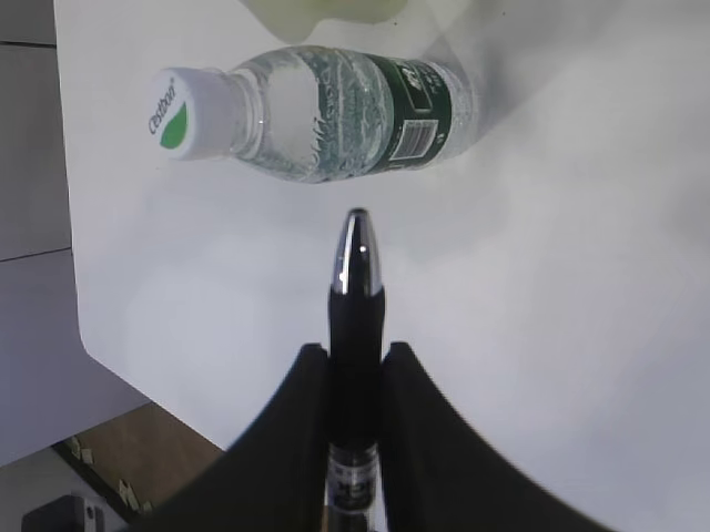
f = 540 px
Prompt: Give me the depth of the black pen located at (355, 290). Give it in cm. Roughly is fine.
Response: 10 cm

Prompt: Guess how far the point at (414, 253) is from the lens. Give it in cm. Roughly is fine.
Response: 35 cm

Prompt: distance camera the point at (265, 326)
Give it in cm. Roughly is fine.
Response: 46 cm

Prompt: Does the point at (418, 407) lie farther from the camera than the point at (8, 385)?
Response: No

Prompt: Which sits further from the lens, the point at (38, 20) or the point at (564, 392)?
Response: The point at (38, 20)

